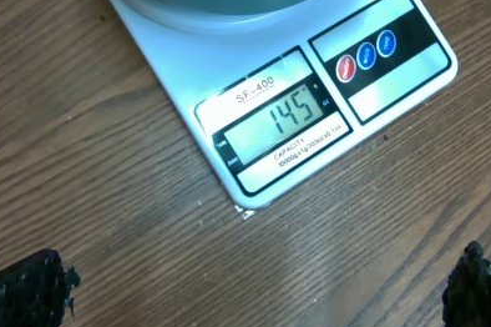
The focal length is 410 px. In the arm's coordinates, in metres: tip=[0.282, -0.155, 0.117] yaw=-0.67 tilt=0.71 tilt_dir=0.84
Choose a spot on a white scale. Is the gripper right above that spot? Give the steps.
White scale: pixel (287, 80)
Spot straight below the gripper: (250, 253)
Offset right in the picture ≈ 0.018 m
Offset up in the picture ≈ 0.090 m
Picture right, in the arm's axes = (cos(yaw), sin(yaw)) = (cos(-0.67), sin(-0.67)) = (0.784, -0.621)
Picture up, in the arm's axes = (-sin(yaw), cos(yaw)) = (0.621, 0.784)
Move = offset right × picture right + offset up × picture up = 0.018 × (0.784, -0.621) + 0.090 × (0.621, 0.784) = (0.070, 0.059) m
Target = tip + move = (0.282, -0.155) + (0.070, 0.059) = (0.352, -0.096) m
Distance to move = √(0.070² + 0.059²) = 0.092 m
Lined up (within 0.02 m)? 0.092 ≥ 0.02, so no
